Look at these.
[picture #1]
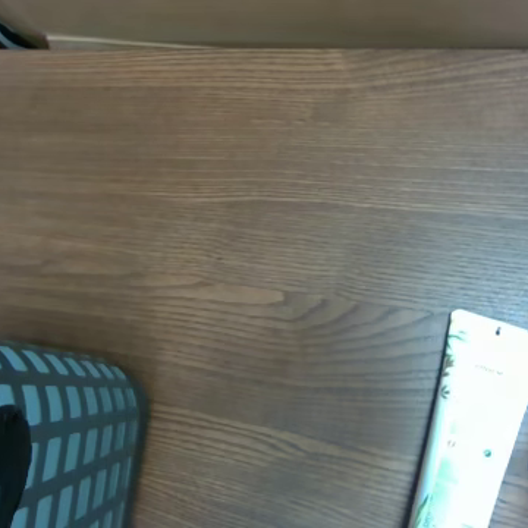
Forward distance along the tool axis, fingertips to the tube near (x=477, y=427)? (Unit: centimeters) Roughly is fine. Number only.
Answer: 21
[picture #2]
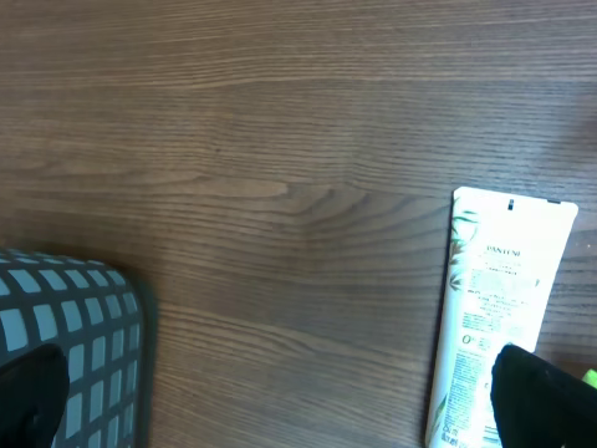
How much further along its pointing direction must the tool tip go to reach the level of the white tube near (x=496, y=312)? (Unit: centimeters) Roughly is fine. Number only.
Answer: 15
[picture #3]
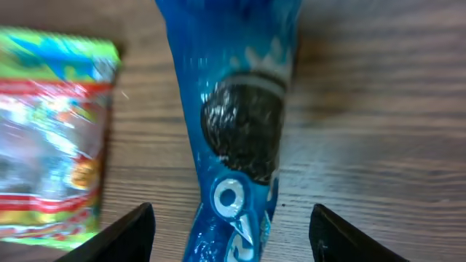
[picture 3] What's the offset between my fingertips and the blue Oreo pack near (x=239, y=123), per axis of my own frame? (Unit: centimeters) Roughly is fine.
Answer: right by 0; up by 4; forward by 1
